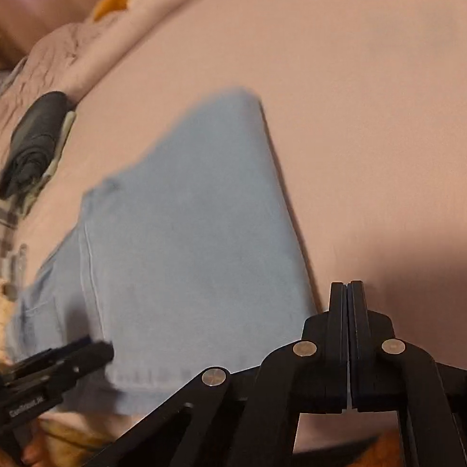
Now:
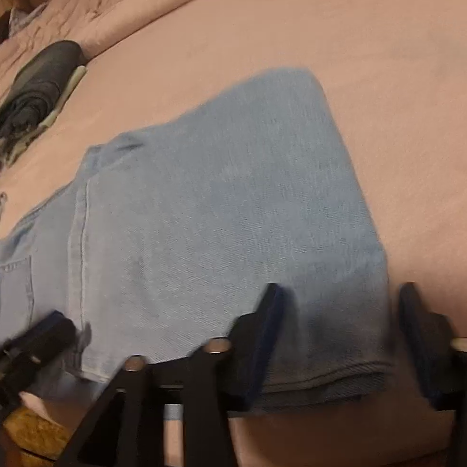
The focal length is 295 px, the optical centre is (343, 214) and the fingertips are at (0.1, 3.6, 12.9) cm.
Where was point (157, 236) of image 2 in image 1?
[140, 264]
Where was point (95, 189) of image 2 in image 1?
[93, 230]
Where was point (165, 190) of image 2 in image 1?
[141, 224]
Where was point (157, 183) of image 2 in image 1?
[135, 218]
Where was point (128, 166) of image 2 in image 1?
[113, 206]
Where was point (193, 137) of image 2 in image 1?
[154, 173]
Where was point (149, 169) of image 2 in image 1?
[127, 207]
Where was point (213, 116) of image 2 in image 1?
[162, 152]
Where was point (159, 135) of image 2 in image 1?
[130, 175]
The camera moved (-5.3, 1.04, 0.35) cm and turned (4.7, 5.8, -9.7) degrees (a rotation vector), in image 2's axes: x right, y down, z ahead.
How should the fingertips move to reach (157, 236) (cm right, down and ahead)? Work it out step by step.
Match in image 1: (140, 264)
Lens distortion: too large to triangulate
Depth by eye ≈ 13.7 cm
Right of the camera ≈ -10.1 cm
Down from the camera ≈ 1.2 cm
Offset = (right, down, depth) - fingertips = (-10.1, 1.2, 13.7) - (0.1, 3.6, 12.9) = (-10.2, -2.4, 0.8) cm
Between the fingers? no
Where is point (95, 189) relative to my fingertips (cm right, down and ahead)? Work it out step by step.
Match in image 1: (93, 230)
Lens distortion: too large to triangulate
Depth by eye ≈ 16.5 cm
Right of the camera ≈ -18.9 cm
Down from the camera ≈ -1.9 cm
Offset = (right, down, depth) - fingertips = (-18.9, -1.9, 16.5) - (0.1, 3.6, 12.9) = (-19.0, -5.5, 3.6) cm
Between the fingers? no
